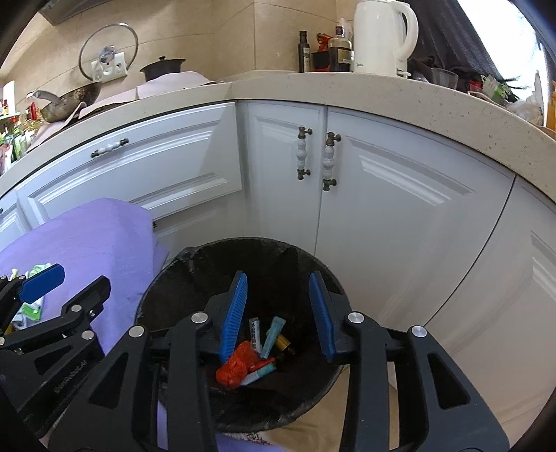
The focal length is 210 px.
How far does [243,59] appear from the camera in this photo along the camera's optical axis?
67.0 cm

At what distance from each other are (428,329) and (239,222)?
2.481 ft

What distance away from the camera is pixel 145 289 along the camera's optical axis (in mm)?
253

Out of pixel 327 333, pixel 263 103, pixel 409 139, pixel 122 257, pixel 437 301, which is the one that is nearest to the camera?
pixel 327 333

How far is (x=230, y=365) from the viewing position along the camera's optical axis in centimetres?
29.7

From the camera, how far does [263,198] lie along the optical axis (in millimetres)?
703

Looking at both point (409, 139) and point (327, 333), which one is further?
point (409, 139)

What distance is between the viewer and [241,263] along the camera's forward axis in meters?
0.342

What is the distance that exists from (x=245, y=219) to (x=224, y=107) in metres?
0.462

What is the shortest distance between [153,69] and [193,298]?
2.796 feet

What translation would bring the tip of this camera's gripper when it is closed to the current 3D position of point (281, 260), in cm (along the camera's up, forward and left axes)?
(-1.9, 19.5, -0.3)

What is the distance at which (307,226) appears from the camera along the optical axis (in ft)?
1.813

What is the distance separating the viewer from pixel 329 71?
2.007ft

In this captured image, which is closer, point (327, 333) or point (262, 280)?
point (327, 333)

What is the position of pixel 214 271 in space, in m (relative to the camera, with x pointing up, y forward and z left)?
(-0.075, 0.330, 0.104)

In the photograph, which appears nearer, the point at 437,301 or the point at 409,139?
the point at 409,139

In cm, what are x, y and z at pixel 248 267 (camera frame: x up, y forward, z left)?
(-7.1, 34.4, 4.9)

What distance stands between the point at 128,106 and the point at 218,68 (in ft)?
2.222

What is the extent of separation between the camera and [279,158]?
543mm

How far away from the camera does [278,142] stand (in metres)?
0.523

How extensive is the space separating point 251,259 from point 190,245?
551mm

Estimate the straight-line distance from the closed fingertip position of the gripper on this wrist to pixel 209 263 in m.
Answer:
0.226

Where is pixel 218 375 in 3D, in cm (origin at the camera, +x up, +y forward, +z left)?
(-25.4, 28.4, 10.1)

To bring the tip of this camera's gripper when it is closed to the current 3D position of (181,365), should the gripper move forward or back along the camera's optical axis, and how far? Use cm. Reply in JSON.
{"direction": "back", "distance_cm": 7.8}

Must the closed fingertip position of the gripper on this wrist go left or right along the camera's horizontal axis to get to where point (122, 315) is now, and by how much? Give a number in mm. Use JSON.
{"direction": "left", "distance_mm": 167}

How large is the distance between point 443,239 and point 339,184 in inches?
8.86

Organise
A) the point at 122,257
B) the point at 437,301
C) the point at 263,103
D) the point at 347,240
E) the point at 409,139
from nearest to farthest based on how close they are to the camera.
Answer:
the point at 122,257
the point at 409,139
the point at 437,301
the point at 347,240
the point at 263,103
